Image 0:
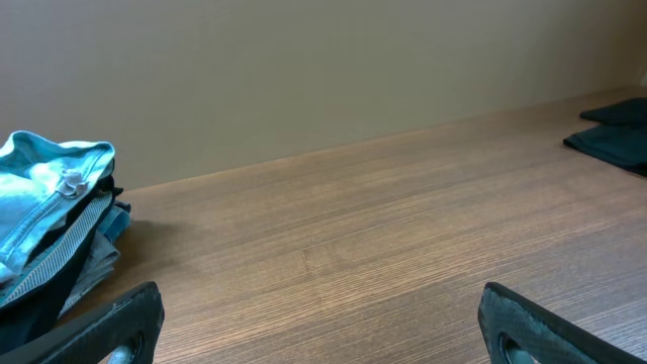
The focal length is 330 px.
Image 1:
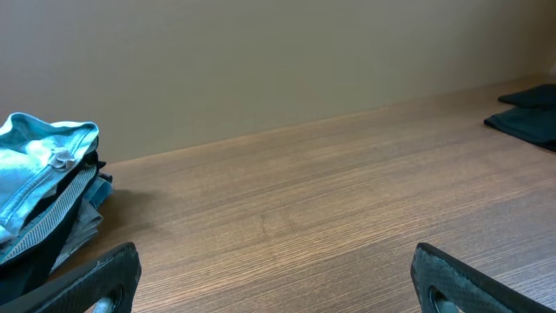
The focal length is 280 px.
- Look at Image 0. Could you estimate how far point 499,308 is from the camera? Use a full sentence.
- Measured from the camera, point 499,308 is 9 cm away.
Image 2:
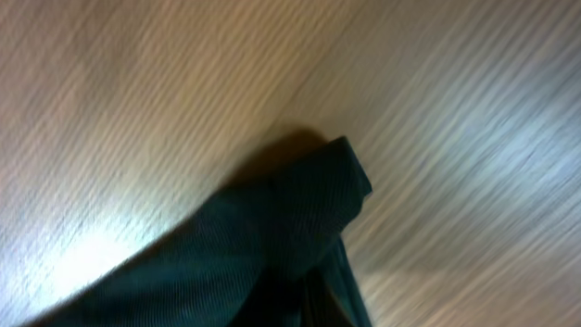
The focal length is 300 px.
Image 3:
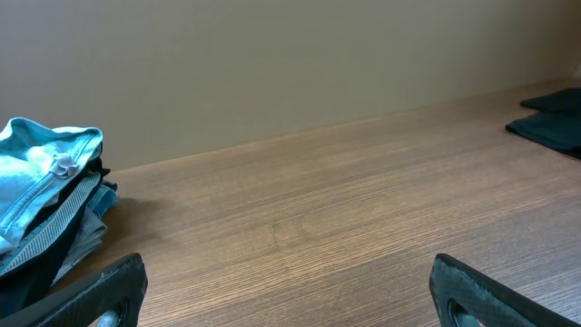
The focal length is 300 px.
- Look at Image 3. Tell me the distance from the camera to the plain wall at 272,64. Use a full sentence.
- The range from the camera to the plain wall at 272,64 is 57 cm.
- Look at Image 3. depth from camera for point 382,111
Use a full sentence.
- From the lens, point 382,111 is about 69 cm away.
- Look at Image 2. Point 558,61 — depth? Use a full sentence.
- The camera depth at point 558,61 is 9 cm.
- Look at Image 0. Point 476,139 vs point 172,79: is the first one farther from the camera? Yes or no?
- yes
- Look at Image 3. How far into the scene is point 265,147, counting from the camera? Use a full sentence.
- Seen from the camera, point 265,147 lies at a depth of 60 cm.
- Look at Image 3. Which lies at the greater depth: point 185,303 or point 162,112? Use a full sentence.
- Between point 185,303 and point 162,112, the object deeper in the scene is point 162,112.
